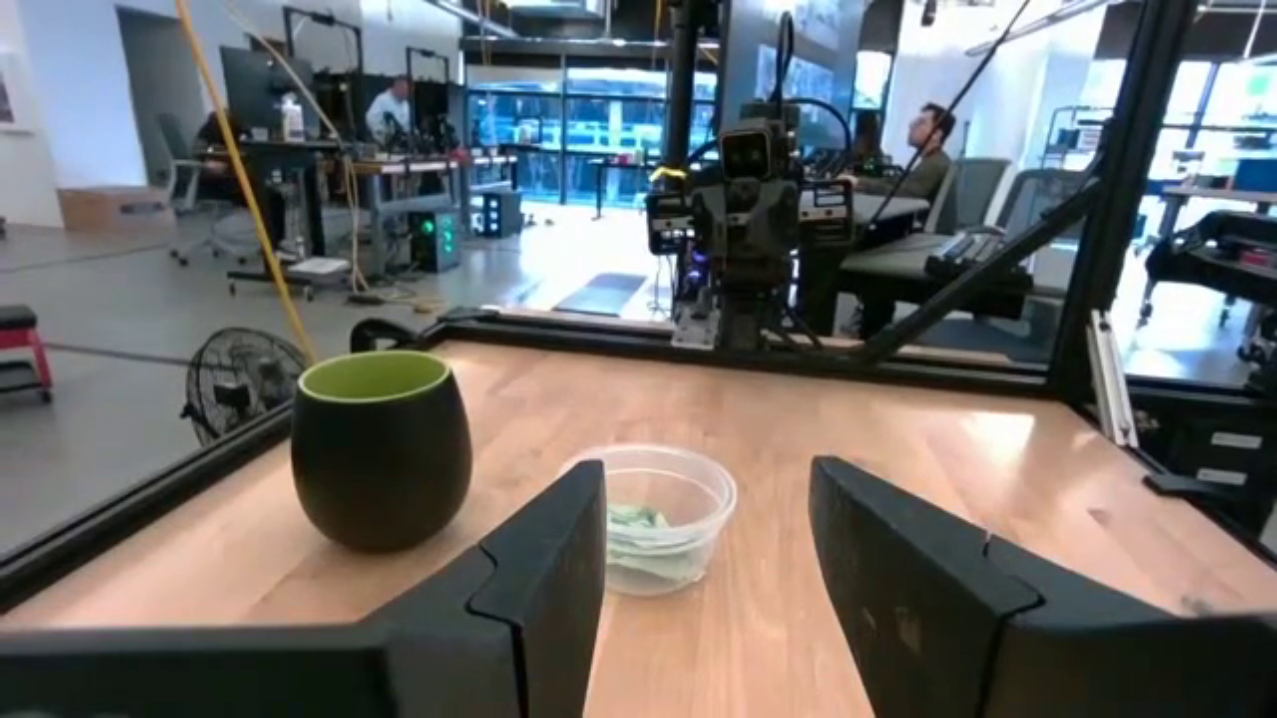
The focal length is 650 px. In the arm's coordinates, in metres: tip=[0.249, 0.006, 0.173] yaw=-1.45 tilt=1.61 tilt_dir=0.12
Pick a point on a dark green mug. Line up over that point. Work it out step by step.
Dark green mug: at (384, 457)
Spot straight below the gripper: below the image
Error right in the image ≈ -0.148 m
Error up in the image ≈ 0.224 m
Image right, in the arm's axes = (cos(yaw), sin(yaw)) = (cos(-1.45), sin(-1.45)) = (0.121, -0.993)
Image up, in the arm's axes = (-sin(yaw), cos(yaw)) = (0.993, 0.121)
Move = error right × image right + error up × image up = -0.148 × (0.121, -0.993) + 0.224 × (0.993, 0.121) = (0.205, 0.174) m
New position = tip + move = (0.249, 0.006) + (0.205, 0.174) = (0.454, 0.180) m
Distance to move = √(0.205² + 0.174²) = 0.269 m
Lined up to begin with (within 0.02 m)? 0.269 ≥ 0.02, so no
